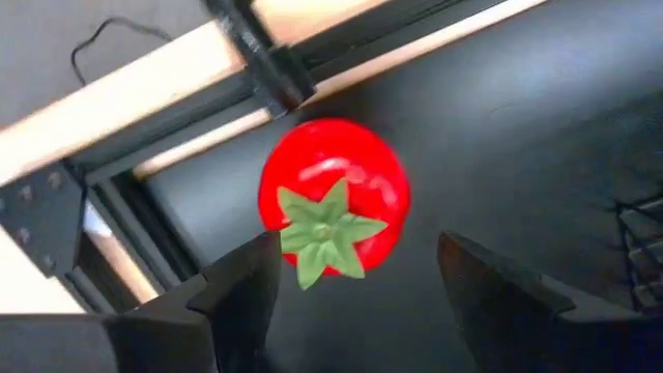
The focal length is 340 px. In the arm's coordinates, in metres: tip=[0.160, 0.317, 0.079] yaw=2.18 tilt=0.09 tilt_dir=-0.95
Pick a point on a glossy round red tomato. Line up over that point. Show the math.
Glossy round red tomato: at (334, 202)
Where the gripper would land: (365, 232)
Offset right in the picture ≈ -0.011 m
Offset up in the picture ≈ 0.010 m
Picture right, in the arm's axes = (cos(yaw), sin(yaw)) = (cos(2.18), sin(2.18)) = (-0.572, 0.820)
Picture up, in the arm's axes = (-sin(yaw), cos(yaw)) = (-0.820, -0.572)
Move = offset right × picture right + offset up × picture up = -0.011 × (-0.572, 0.820) + 0.010 × (-0.820, -0.572) = (-0.002, -0.015) m
New position = tip + move = (0.160, 0.317) + (-0.002, -0.015) = (0.158, 0.302) m
Length of the move = √((-0.002)² + (-0.015)²) = 0.015 m
Lined up to begin with (within 0.02 m)? 0.015 < 0.02, so yes
